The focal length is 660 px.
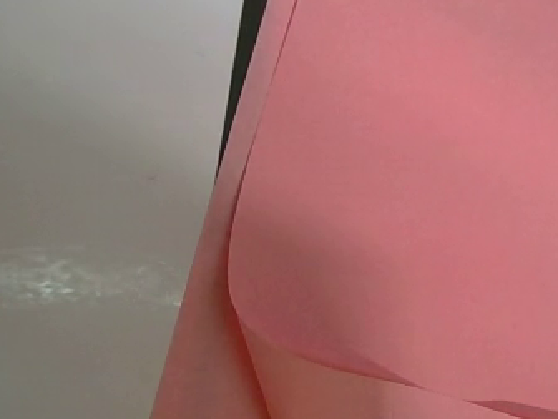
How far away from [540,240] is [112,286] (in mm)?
74

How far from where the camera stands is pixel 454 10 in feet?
0.329

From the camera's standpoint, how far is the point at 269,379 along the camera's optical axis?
0.084 meters

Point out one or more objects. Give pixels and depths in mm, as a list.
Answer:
- paper (462, 153): 102 mm

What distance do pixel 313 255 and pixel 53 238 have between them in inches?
1.25

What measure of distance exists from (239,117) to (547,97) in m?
0.060

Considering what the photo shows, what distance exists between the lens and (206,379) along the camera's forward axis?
8.0cm

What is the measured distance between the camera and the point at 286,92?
0.086 metres

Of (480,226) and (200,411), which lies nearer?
(200,411)

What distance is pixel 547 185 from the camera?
11.2 centimetres

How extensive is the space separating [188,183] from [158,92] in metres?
0.011

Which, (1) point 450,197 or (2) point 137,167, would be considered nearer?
(2) point 137,167

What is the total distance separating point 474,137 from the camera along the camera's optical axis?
10.3cm

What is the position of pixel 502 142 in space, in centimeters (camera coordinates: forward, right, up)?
(10.6, 3.7, 1.1)

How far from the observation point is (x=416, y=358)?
0.315ft

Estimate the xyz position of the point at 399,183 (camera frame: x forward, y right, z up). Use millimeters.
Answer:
(95, 18, 4)

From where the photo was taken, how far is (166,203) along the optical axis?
0.078 metres
